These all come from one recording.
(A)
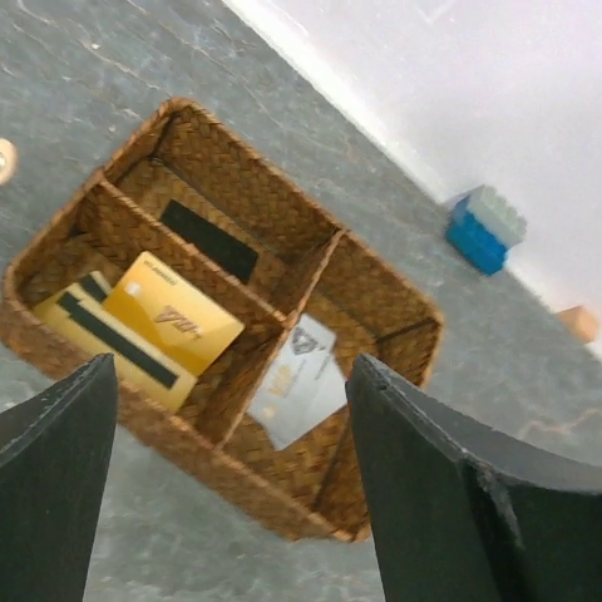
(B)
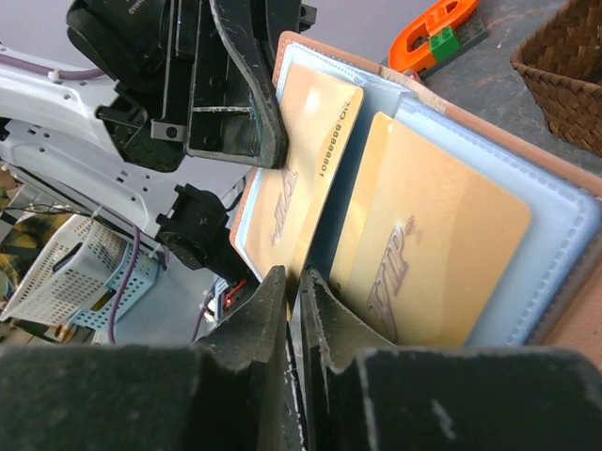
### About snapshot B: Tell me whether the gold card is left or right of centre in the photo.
right

